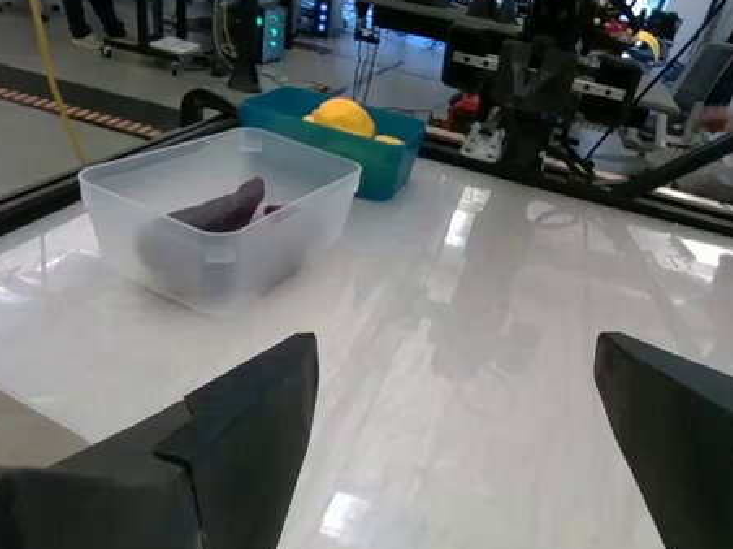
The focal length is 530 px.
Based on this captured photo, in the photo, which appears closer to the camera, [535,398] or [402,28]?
[535,398]

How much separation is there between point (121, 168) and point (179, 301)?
106mm

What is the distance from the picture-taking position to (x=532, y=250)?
0.519m

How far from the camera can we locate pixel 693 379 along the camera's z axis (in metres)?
0.077

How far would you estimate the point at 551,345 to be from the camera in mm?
385

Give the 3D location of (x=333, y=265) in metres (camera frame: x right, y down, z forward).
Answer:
(-0.026, -0.007, 0.439)

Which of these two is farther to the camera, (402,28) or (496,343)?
(402,28)

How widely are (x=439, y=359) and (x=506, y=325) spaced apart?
0.250 feet

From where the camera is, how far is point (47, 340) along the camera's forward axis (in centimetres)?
31.9

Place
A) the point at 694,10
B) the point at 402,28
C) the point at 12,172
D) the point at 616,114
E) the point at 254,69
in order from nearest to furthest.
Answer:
the point at 616,114
the point at 402,28
the point at 12,172
the point at 254,69
the point at 694,10

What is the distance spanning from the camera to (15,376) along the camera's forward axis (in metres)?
0.293

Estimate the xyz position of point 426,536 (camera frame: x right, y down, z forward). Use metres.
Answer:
(0.028, 0.122, 0.243)

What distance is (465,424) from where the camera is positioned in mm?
306

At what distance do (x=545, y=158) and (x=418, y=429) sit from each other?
1.786ft

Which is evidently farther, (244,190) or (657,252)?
(657,252)

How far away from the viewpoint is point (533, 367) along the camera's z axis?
14.15 inches

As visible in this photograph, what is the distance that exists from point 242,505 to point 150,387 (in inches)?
9.84

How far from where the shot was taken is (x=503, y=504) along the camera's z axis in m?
0.262

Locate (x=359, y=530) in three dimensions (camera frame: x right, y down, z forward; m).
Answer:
(-0.003, 0.118, 0.242)

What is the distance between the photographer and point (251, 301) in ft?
1.246

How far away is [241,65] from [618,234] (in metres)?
3.752

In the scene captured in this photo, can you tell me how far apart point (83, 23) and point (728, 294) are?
4.676 meters

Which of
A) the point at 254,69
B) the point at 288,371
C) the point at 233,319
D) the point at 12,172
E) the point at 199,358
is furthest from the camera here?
the point at 254,69
